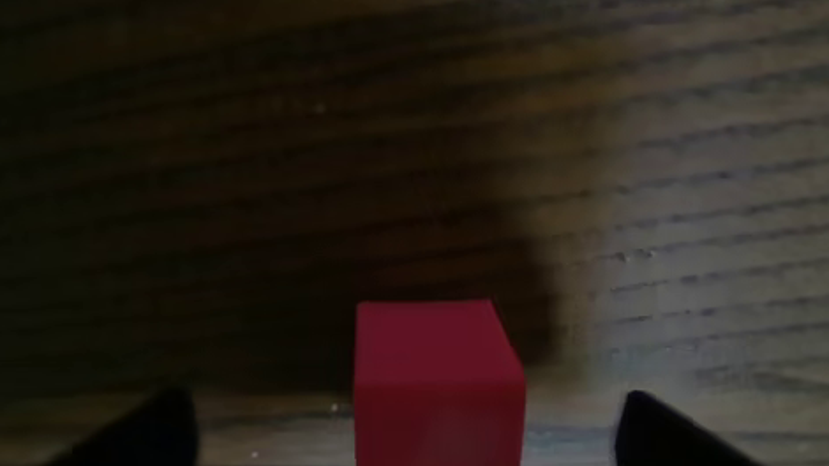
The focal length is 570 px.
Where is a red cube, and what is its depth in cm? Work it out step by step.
Location: (440, 376)
Endpoints: (354, 410), (522, 408)
Size in pixels = sqrt((522 - 354)**2 + (410 - 408)**2) = 168 px
Actual size ~ 2.4 cm
Depth = focal length * actual size / size in pixels = 570 * 2.4 / 168 = 8.1 cm
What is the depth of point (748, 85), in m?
0.104
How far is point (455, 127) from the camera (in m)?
0.103
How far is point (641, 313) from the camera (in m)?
0.116
